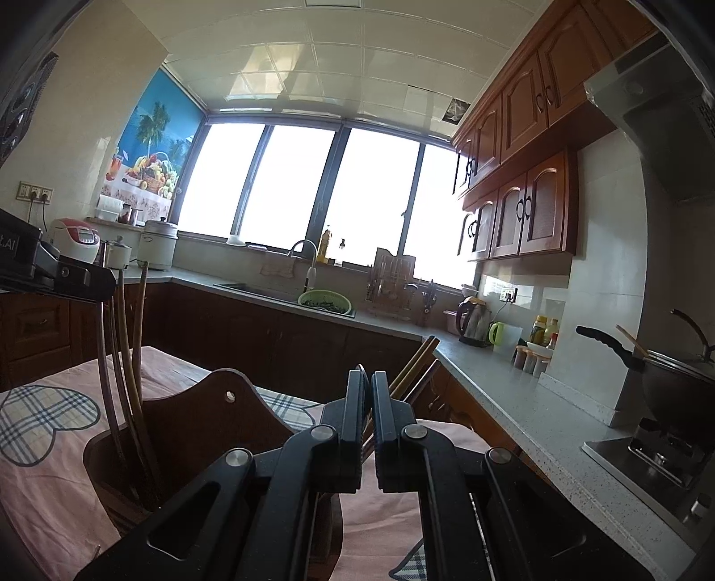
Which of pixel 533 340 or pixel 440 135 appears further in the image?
pixel 440 135

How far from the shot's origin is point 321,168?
1836 mm

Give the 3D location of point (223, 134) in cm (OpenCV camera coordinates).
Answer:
(-117.6, -144.3, 175.7)

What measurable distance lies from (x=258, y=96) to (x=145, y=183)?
1.081m

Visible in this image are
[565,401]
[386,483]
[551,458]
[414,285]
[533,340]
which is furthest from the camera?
[414,285]

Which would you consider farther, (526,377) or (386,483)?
(526,377)

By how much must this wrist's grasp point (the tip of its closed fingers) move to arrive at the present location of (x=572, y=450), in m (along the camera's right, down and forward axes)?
(0.350, 0.206, 0.182)

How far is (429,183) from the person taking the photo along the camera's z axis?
1.890m

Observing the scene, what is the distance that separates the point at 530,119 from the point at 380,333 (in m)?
1.157

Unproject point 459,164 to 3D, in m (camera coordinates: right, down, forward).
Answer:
(0.695, -1.027, 1.717)

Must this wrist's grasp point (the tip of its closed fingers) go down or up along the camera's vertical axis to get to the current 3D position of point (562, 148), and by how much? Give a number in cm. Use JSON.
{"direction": "up", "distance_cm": 61.0}

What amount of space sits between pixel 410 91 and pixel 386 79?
0.180 m

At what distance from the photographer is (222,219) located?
1.833m

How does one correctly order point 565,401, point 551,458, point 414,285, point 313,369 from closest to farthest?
point 551,458
point 565,401
point 313,369
point 414,285

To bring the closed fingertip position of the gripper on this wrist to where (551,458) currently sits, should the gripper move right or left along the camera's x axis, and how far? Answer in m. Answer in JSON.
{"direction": "right", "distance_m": 0.282}

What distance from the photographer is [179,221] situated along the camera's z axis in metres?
1.802

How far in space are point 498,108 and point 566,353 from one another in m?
1.283

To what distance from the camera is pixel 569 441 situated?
0.346 meters

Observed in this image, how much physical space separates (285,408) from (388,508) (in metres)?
0.252

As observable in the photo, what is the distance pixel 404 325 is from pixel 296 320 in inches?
22.24

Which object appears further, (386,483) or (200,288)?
(200,288)

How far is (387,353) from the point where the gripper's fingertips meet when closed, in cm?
114.0

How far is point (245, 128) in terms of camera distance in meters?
1.768

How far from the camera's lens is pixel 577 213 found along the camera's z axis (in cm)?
67.2

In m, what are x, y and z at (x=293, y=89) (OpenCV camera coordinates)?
(-0.503, -1.563, 1.477)

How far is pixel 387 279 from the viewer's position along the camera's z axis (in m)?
1.650

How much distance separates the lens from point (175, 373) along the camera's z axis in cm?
43.2
